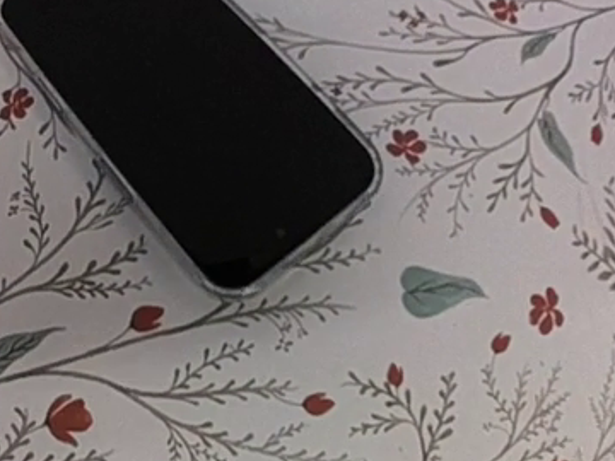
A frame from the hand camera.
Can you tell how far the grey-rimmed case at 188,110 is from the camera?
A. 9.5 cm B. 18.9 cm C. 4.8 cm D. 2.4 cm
B. 18.9 cm
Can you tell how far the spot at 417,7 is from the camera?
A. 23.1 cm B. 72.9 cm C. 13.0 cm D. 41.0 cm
A. 23.1 cm
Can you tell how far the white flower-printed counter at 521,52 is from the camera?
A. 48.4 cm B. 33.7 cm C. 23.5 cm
C. 23.5 cm
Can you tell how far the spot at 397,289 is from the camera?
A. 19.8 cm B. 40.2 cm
A. 19.8 cm
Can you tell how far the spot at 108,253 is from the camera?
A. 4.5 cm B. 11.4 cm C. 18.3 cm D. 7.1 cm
C. 18.3 cm
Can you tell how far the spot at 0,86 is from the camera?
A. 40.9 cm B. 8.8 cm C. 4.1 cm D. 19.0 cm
D. 19.0 cm
